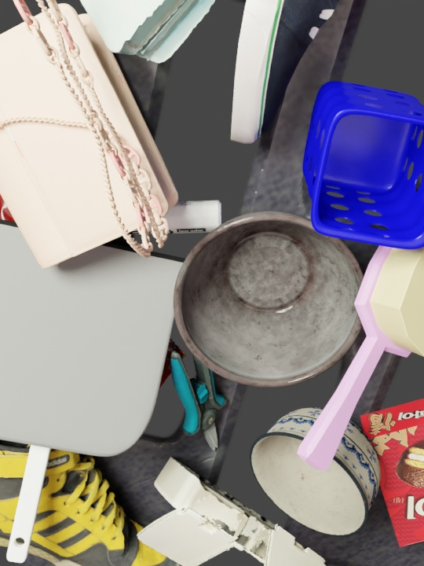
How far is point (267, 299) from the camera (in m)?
0.54
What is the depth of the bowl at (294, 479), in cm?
63.2
